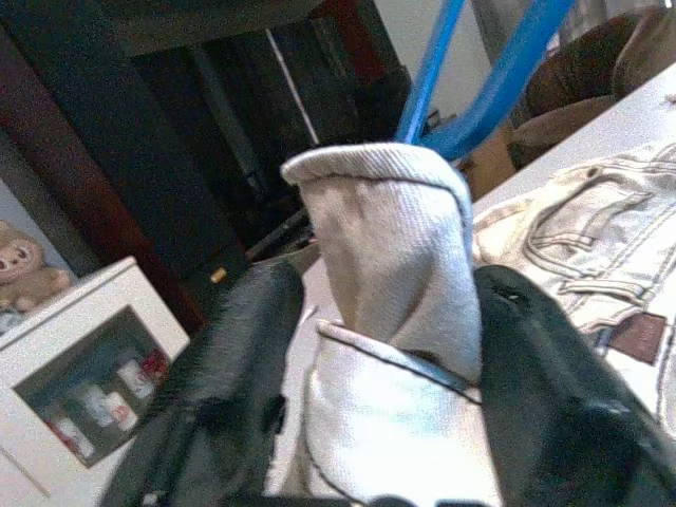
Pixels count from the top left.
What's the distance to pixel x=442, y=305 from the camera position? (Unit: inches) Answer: around 3.1 in
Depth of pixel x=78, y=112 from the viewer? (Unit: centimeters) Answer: around 89.3 cm
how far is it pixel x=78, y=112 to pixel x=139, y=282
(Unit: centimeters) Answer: around 38.1 cm
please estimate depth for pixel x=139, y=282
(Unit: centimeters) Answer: around 88.3 cm
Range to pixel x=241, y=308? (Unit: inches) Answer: around 2.9 in
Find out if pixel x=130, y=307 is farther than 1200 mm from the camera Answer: no
